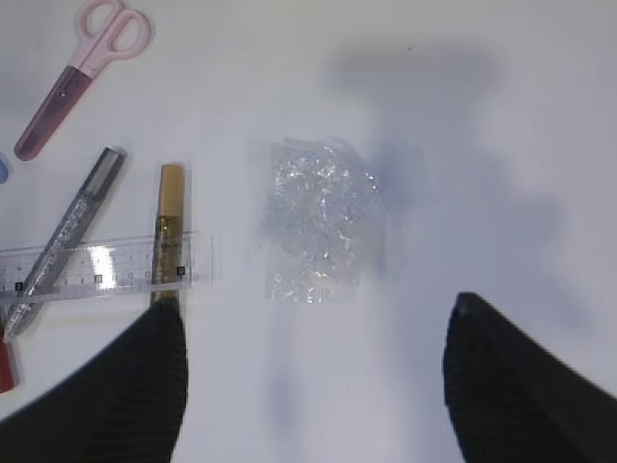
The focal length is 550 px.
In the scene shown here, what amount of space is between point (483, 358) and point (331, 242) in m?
0.234

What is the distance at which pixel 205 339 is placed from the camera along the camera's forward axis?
0.335 metres

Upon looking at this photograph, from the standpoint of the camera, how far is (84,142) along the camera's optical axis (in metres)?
0.363

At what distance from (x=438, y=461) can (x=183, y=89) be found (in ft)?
0.874

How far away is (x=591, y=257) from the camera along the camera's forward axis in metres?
0.306

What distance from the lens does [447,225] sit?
32.1cm

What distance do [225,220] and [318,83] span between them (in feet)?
0.339

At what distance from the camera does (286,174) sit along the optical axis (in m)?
0.339

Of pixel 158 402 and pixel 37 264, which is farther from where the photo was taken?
pixel 37 264

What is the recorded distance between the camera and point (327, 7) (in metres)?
0.349

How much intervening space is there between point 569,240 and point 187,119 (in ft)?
0.784

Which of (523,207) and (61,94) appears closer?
(523,207)

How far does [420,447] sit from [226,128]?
21.6cm

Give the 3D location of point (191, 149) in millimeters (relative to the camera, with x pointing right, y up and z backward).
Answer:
(-74, 52, -351)

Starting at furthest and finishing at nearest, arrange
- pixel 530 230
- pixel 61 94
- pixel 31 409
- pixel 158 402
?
1. pixel 61 94
2. pixel 530 230
3. pixel 158 402
4. pixel 31 409

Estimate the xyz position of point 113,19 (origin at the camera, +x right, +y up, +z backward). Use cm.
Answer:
(-13.0, 14.2, -36.9)

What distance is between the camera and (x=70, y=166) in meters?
0.362

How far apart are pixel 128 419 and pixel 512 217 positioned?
270mm

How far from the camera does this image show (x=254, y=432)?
324mm

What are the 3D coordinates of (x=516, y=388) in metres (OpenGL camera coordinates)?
(0.031, -0.023, -0.085)

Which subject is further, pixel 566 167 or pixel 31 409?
pixel 566 167

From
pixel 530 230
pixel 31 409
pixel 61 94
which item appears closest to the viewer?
pixel 31 409

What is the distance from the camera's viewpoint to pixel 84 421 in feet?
0.252
